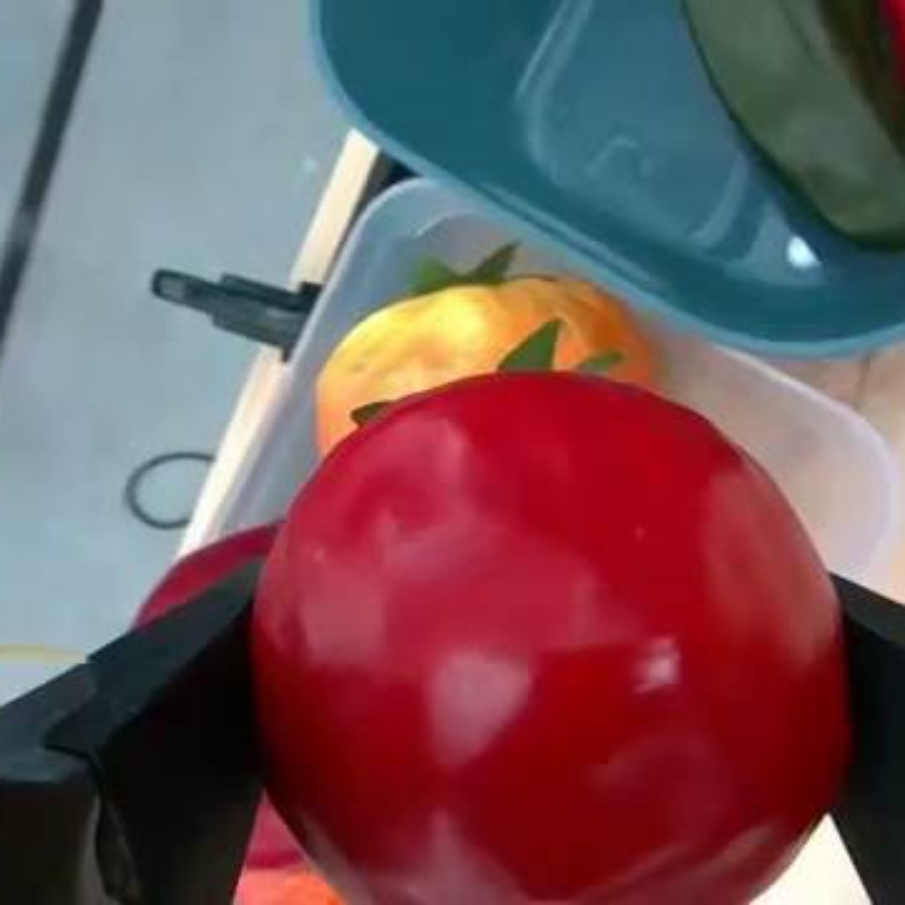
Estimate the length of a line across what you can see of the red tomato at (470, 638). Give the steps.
Real size ≈ 5.9 cm
Endpoints: (255, 638), (843, 638)
Size in the image = 843 - 255 = 588 px
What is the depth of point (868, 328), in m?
0.13
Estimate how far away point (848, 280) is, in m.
0.19
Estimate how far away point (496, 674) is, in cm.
6.8
